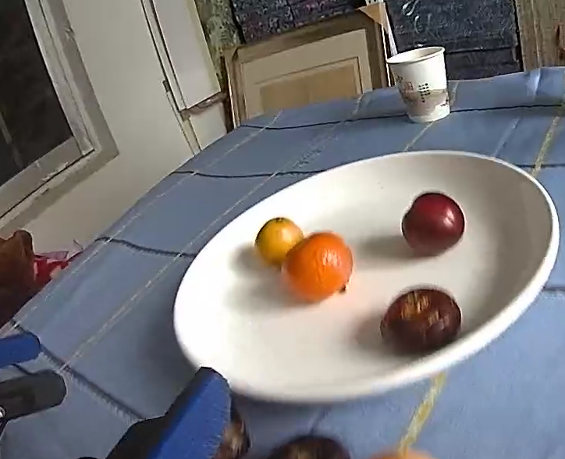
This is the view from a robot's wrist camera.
[request] what is distance of point (542, 1) to the camera
(Unit: centimeters) Format: JSON
[reply] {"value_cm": 110.4}
[request] Camera distance of point (449, 243) (centimeters)? Format: JSON
[reply] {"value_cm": 29.7}
[request] Of point (287, 436) and point (115, 126), is the latter farther from the camera? Format: JSON
[reply] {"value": true}
[request] Which of point (206, 97) or point (101, 6) is the shorter distance from the camera? Format: JSON
[reply] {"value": "point (101, 6)"}
[request] What's the camera depth reading for point (420, 330) (centimeters)? Format: JSON
[reply] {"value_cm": 22.6}
